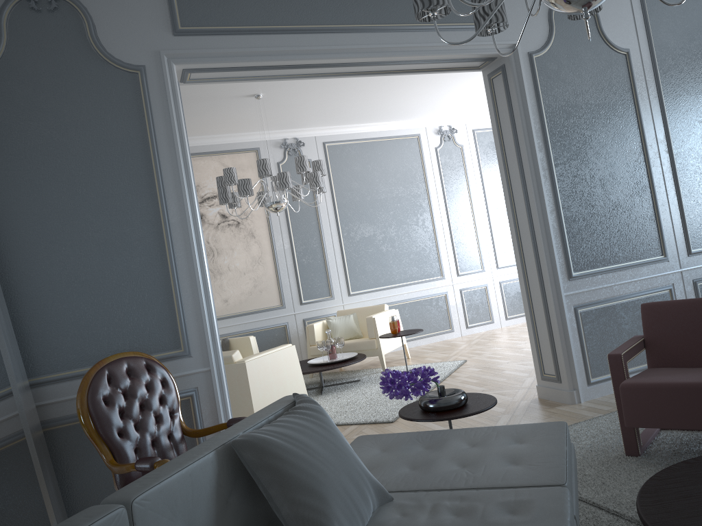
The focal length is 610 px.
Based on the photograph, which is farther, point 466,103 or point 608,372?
point 466,103

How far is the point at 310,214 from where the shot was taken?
703cm

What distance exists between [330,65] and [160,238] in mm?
1364

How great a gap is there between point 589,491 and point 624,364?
0.59 m

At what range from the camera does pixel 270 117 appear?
20.8ft

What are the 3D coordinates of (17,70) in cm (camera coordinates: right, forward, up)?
(-153, 279, 84)

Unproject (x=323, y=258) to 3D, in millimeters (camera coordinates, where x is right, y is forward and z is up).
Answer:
(-314, 7040, -71)

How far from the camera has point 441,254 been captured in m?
7.57

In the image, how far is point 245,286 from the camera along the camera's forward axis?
6.70m

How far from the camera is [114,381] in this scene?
8.33 feet

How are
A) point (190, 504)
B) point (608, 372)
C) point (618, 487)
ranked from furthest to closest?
1. point (608, 372)
2. point (618, 487)
3. point (190, 504)

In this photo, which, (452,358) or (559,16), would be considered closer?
(559,16)

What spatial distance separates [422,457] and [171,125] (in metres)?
1.99

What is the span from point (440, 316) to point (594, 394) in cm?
378

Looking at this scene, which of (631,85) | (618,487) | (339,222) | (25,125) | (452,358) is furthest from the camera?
(339,222)

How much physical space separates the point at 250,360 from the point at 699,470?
2.83 metres

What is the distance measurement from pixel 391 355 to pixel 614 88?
3.92 metres

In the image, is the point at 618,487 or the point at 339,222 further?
the point at 339,222

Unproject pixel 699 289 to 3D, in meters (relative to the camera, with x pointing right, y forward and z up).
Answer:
(2.35, 4.10, -0.25)

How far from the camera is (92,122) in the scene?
2.88m

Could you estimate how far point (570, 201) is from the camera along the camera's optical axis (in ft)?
12.5

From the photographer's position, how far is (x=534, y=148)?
3740 mm

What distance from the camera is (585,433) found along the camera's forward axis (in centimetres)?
307
